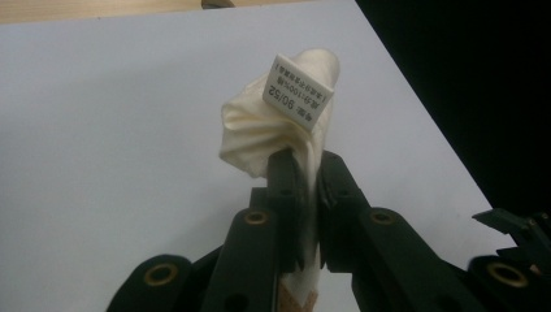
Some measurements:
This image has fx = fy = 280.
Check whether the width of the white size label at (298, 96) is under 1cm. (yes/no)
no
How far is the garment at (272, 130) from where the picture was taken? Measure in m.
Depth: 0.106m.
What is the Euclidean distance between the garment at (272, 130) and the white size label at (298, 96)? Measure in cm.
Best guess: 1.8cm.
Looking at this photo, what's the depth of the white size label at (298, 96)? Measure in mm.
I'd estimate 93mm.
